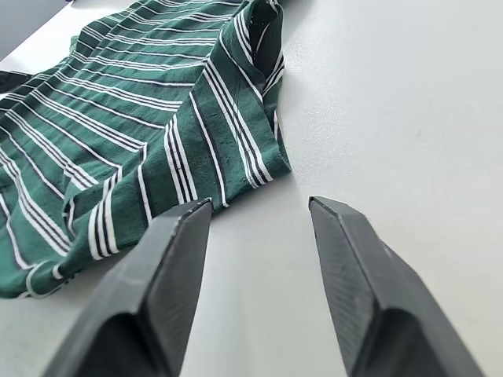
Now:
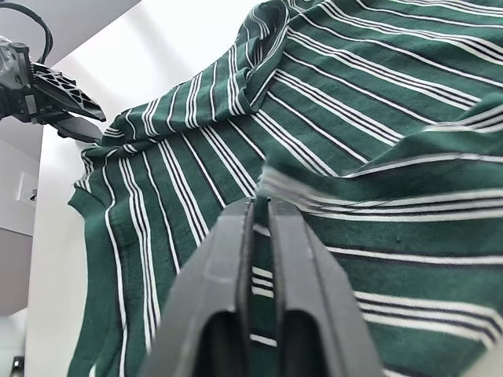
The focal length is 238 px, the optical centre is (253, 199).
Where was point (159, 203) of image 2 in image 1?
[26, 157]
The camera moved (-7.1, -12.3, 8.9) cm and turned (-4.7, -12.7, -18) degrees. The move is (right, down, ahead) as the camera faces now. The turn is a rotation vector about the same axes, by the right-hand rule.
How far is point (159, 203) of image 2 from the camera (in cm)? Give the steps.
Same point in image 1: (26, 157)
Lens distortion: small
With the camera's turn undone = (26, 157) rotated by (4.7, 12.7, 18) degrees = (128, 92)
Parallax in y = 92 - 203 = -111 px
Pixels from centre = 92 - 199 = -107 px
Depth = (focal length * move down - pixels from centre * move ahead) / parallax = (238 * (-12.3) - (-107) * 8.9) / (-111) = (-2927.4 - (-952.3)) / (-111) = -1975.1 / (-111) = 17.8 cm
